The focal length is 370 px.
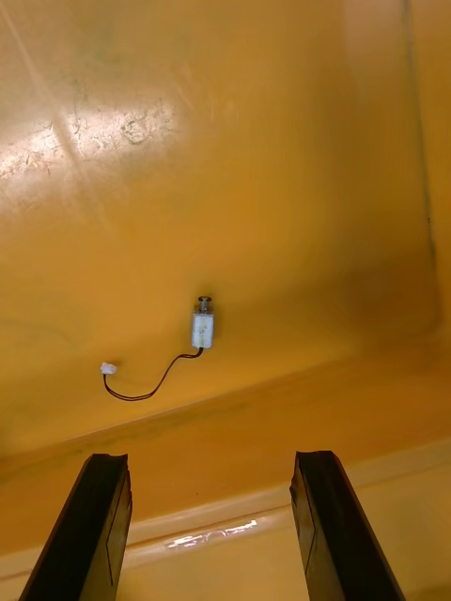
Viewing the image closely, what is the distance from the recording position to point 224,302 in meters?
0.199

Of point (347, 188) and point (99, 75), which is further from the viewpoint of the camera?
point (347, 188)

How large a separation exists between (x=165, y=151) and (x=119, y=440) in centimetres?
17.0

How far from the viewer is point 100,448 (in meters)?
0.227

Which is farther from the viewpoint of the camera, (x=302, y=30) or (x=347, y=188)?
(x=347, y=188)

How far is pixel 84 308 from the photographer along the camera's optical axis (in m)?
0.198

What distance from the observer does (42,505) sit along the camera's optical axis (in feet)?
0.686

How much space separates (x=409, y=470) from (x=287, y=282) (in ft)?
0.340

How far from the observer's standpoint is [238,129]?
16.4 cm

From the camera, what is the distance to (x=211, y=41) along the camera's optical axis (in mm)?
150

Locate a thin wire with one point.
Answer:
(168, 368)

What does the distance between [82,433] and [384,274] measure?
20.5cm

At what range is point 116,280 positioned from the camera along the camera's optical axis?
0.192 metres

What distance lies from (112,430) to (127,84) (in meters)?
0.194

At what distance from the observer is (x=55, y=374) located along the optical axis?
0.707 feet

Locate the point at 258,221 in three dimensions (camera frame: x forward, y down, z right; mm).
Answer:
(182, -35, 21)

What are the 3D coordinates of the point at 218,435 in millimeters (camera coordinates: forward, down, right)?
(204, 80, 1)

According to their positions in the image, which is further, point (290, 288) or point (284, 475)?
point (290, 288)
